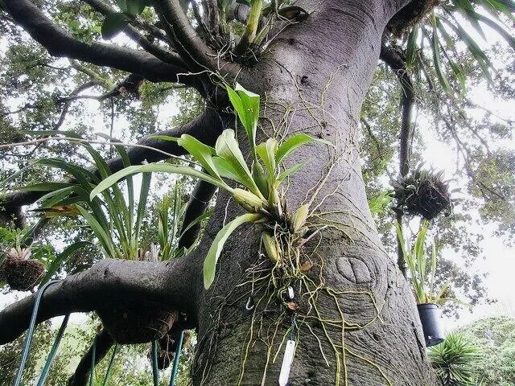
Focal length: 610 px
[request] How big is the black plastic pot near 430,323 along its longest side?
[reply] 0.15 metres
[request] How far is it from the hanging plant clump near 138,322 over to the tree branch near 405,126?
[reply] 2.00 metres
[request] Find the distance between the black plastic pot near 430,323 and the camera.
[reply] 2.22 metres
